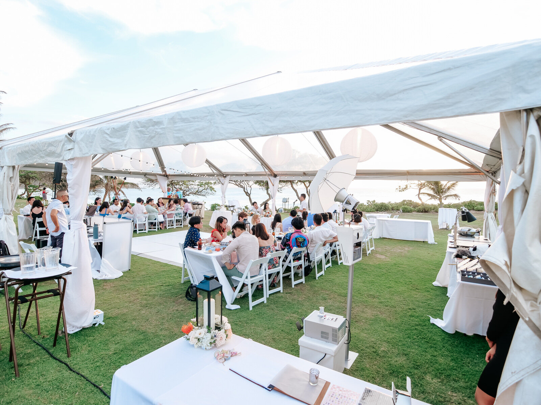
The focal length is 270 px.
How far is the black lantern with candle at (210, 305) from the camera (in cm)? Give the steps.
Edge pixels: (212, 275), (212, 329)
True span ≈ 36.3 cm
Span in pixels = 329 - 275 = 54 px
Depth = focal length * true span / span in pixels = 270 * 36.3 / 54 = 181.5 cm
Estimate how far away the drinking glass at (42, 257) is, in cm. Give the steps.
Edge pixels: (45, 246), (39, 268)
True span ≈ 23.1 cm
Span in pixels = sqrt((45 - 39)^2 + (268 - 246)^2) = 23 px
Depth = focal length * true span / span in pixels = 270 * 23.1 / 23 = 271.2 cm
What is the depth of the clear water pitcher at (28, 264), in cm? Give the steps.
Edge pixels: (27, 252), (27, 273)
True span ≈ 20.2 cm
Span in pixels = 273 - 252 = 21 px
Depth = focal length * true span / span in pixels = 270 * 20.2 / 21 = 259.7 cm
